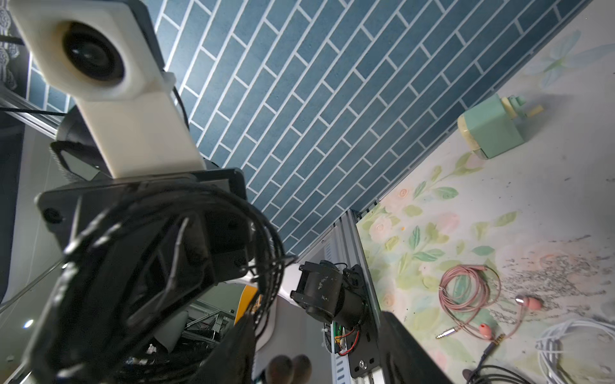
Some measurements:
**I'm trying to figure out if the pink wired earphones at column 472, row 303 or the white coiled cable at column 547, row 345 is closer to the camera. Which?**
the white coiled cable

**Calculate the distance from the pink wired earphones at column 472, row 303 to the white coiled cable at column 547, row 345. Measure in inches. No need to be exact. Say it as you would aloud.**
three inches

